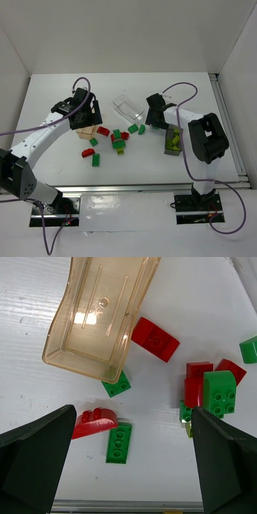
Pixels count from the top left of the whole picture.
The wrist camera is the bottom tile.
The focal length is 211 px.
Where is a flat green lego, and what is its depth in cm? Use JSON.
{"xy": [118, 442], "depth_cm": 31.2}
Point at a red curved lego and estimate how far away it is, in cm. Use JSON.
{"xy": [95, 420], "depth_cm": 27.4}
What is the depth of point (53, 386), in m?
0.284
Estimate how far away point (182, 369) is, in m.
0.302
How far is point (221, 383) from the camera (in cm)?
23.5
